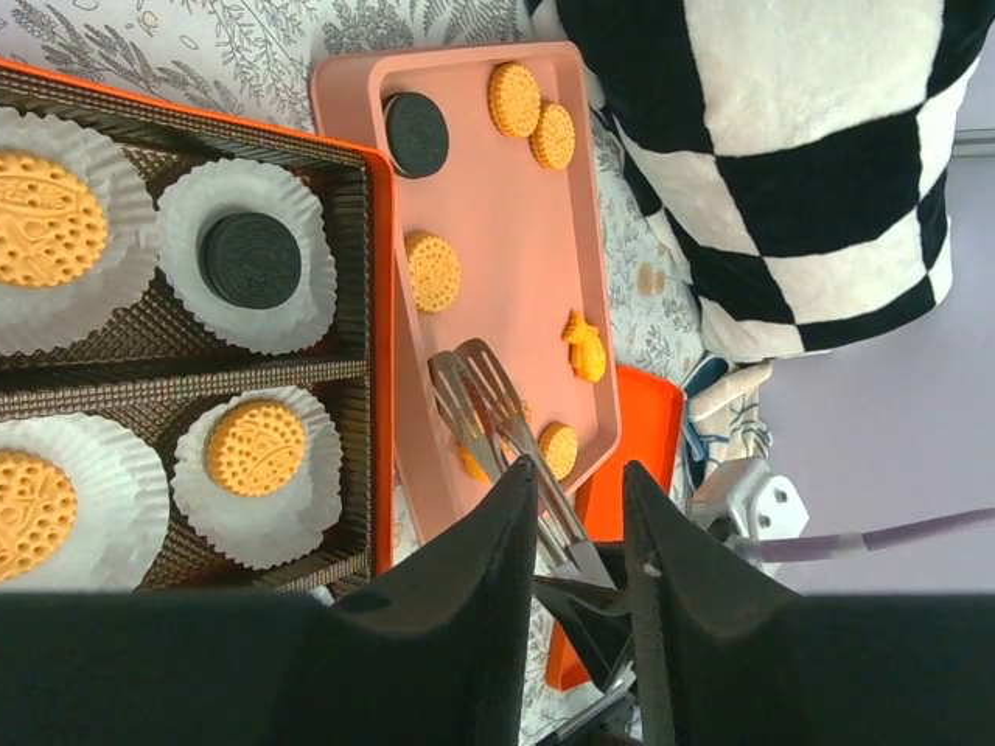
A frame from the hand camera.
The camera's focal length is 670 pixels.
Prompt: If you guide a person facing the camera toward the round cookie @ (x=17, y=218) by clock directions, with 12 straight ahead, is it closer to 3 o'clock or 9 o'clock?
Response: 3 o'clock

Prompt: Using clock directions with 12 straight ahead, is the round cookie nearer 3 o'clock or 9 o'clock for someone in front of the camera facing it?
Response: 3 o'clock

